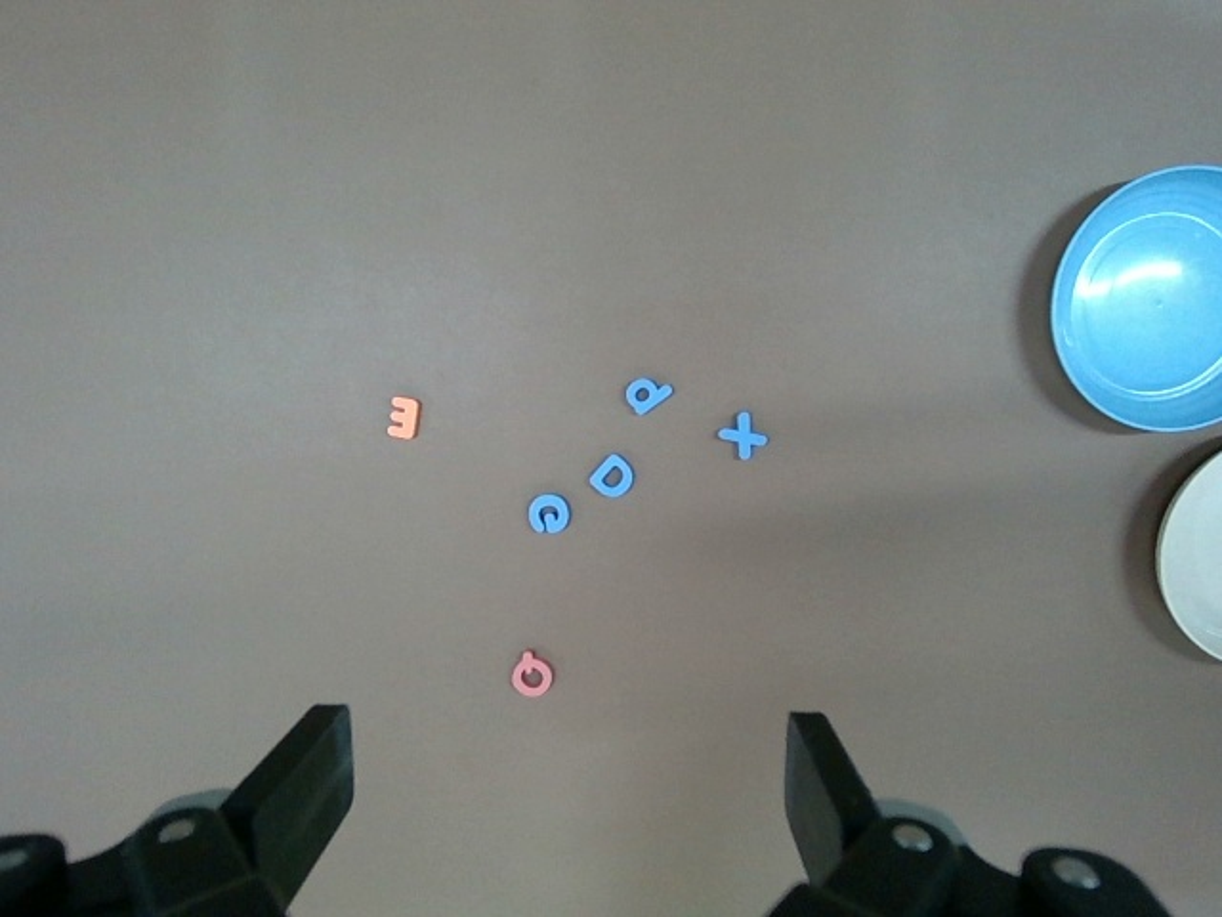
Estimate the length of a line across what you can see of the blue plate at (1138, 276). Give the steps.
Physical size ≈ 18.7 cm
Edges: (1137, 180), (1137, 426)
Apparent size = 426 − 180 = 246 px
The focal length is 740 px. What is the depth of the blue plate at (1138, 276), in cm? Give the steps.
Distance = focal length × physical size / apparent size = 740 × 18.7 / 246 = 56.3 cm
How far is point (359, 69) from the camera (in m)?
0.56
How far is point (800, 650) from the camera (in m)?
0.62
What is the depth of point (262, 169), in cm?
56.8
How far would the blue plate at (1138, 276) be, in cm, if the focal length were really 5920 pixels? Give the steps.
Distance = focal length × physical size / apparent size = 5920 × 18.7 / 246 = 450.0 cm
